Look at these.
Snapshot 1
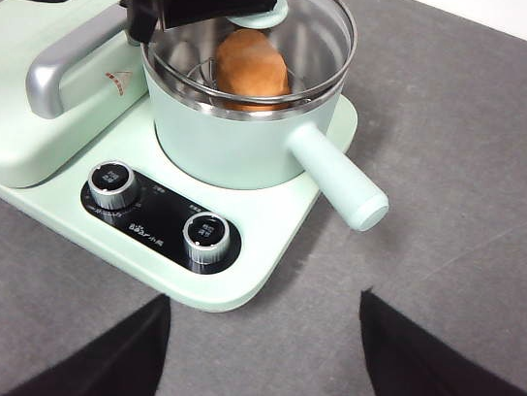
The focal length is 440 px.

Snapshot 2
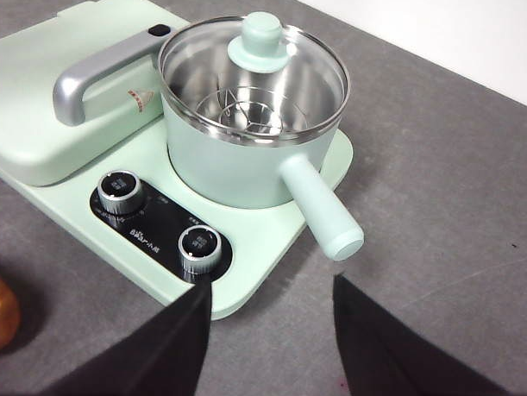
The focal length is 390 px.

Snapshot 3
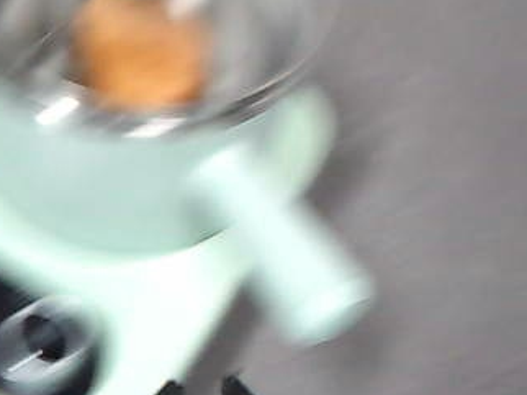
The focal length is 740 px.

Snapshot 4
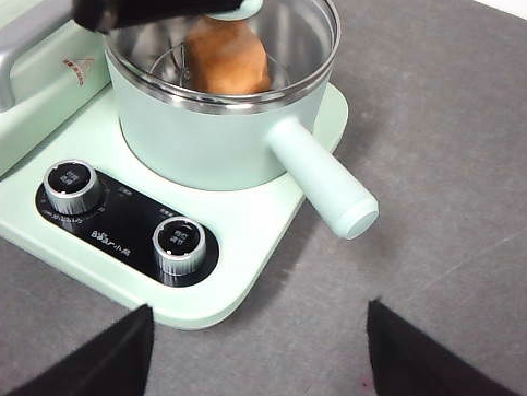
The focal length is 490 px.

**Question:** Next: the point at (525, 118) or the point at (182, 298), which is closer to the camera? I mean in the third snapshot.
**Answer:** point at (182, 298)

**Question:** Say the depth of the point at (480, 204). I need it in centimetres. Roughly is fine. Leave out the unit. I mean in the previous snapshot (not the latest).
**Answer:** 49

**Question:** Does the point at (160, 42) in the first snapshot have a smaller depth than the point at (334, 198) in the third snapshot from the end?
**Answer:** No

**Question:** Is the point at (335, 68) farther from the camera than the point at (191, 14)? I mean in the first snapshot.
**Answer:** Yes

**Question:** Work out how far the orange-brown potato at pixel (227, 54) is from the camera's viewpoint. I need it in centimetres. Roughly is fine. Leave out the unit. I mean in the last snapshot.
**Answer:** 32

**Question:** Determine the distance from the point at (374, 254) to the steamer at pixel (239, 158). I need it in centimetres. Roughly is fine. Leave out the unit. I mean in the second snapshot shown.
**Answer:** 19

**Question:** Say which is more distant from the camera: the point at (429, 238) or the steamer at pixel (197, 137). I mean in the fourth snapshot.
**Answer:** point at (429, 238)

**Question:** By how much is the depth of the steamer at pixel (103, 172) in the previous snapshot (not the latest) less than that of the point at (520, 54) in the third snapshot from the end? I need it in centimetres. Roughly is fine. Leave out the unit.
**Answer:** 28

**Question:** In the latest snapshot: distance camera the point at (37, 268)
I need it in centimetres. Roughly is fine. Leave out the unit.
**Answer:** 37

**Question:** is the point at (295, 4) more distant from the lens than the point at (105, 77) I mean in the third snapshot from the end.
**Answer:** Yes

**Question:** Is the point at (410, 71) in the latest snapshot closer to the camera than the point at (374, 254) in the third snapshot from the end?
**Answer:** No

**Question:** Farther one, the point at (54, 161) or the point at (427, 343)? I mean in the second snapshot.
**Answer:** point at (54, 161)

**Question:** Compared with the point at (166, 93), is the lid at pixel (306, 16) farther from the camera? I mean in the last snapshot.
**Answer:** Yes

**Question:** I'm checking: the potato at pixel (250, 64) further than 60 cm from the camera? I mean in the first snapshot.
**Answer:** No

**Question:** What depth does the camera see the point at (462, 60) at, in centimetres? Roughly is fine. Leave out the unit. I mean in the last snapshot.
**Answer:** 58

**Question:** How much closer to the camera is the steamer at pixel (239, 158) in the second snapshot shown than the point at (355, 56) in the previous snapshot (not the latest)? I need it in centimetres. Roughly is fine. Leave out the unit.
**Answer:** 26

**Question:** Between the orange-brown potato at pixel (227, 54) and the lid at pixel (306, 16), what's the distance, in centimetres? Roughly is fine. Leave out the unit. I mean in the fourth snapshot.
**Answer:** 7

